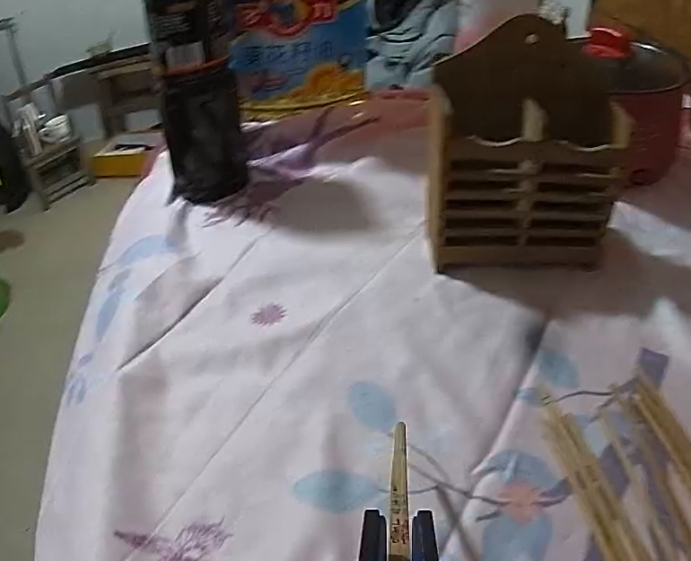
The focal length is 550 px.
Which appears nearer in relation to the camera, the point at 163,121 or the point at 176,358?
the point at 176,358

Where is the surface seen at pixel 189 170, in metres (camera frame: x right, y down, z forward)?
(-0.154, -0.113, 0.530)

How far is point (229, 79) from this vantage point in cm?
49.6

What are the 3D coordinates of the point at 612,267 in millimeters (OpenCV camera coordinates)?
(231, -18, 443)

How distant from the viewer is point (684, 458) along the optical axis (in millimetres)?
294

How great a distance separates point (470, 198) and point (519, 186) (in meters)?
0.038

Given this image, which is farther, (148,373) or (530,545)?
(148,373)

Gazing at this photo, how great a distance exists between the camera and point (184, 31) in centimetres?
43.8

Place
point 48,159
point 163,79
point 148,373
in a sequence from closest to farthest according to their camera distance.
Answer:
point 148,373
point 163,79
point 48,159

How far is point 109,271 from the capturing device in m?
0.469

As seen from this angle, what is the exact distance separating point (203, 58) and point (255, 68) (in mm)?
106

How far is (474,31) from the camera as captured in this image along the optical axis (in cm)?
59.7

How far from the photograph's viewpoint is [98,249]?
6.012 ft

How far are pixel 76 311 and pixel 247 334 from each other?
56.26 inches

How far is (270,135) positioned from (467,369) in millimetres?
364

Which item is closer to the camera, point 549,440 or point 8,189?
point 549,440

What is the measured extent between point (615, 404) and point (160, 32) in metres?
0.473

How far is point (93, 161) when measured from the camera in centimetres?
224.3

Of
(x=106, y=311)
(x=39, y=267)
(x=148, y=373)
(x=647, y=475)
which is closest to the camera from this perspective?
(x=647, y=475)

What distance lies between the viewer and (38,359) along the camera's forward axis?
1449mm

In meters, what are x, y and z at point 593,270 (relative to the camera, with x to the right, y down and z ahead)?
(0.211, -0.014, 0.441)

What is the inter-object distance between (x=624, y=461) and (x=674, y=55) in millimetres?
463

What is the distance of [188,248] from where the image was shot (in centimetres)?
48.1
